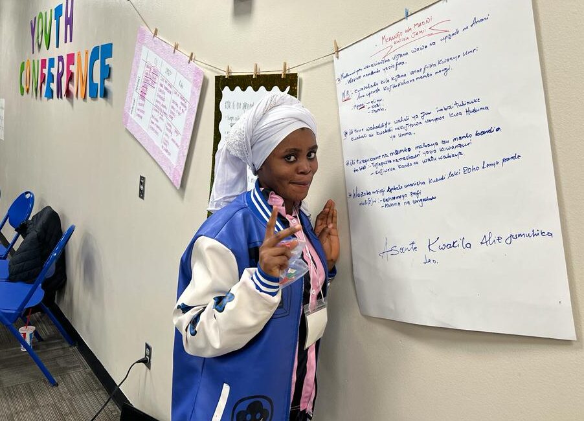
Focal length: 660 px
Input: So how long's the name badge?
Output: 0.13 metres
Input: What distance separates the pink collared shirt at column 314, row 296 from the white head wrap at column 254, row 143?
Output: 0.40 metres
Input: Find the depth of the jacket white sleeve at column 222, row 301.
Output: 1.44 metres
